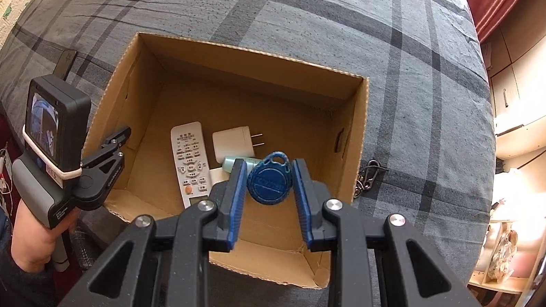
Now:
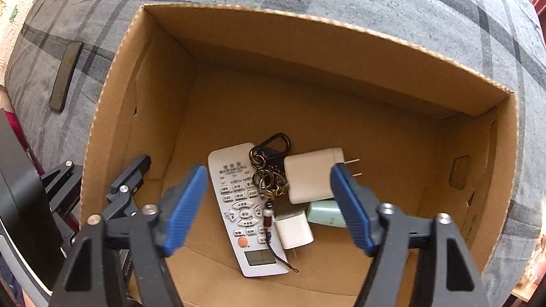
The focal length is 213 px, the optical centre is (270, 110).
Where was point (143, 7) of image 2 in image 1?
[138, 33]
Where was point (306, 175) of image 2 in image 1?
[226, 143]
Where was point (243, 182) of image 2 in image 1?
[191, 145]
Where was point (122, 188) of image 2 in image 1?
[113, 140]
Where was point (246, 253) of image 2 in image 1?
[190, 199]
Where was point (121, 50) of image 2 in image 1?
[123, 60]
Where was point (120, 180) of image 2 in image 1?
[112, 137]
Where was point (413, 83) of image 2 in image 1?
[284, 78]
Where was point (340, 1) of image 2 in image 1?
[265, 33]
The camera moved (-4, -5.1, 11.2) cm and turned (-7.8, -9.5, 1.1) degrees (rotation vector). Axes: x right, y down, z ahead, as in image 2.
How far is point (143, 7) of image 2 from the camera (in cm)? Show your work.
Same point in image 1: (138, 33)
Lens distortion: too large to triangulate
Depth by eye ≈ 13.4 cm
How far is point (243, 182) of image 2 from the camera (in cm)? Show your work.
Same point in image 1: (191, 145)
Lens distortion: small
Without the rotation = (191, 145) rotated by (7.8, 9.5, -1.1) degrees = (230, 116)
Parallax in y = 116 - 182 = -66 px
Pixels from centre = 116 - 110 = 6 px
Depth = (focal length · move down - pixels from centre · move ahead) / parallax = (213 · (-5.1) - 6 · 11.2) / (-66) = (-1086.3 - 67.2) / (-66) = -1153.5 / (-66) = 17.5 cm
